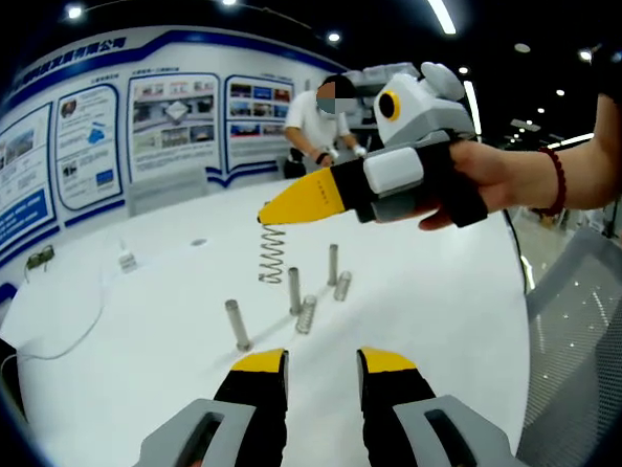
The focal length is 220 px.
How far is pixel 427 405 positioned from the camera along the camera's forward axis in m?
0.048

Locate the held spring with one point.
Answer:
(273, 252)

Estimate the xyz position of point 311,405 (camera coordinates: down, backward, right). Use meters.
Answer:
(0.135, -0.137, -0.001)

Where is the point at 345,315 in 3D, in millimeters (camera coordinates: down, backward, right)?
(94, -241, 39)

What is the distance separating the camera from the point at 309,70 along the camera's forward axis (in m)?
2.526

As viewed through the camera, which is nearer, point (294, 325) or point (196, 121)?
point (294, 325)

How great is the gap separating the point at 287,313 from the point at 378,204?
175mm

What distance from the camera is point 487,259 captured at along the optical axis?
34.4 cm

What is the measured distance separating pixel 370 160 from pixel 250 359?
0.117 m

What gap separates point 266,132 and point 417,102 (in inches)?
102.40

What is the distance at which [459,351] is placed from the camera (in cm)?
16.7

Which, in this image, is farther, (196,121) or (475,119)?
(475,119)

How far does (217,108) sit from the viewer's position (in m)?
1.874

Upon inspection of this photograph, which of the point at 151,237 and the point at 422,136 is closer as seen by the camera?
the point at 422,136

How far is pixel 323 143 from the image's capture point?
4.864 ft

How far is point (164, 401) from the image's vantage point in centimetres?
12.1

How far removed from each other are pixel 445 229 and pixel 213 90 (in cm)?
235.0

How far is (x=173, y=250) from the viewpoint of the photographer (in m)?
0.416
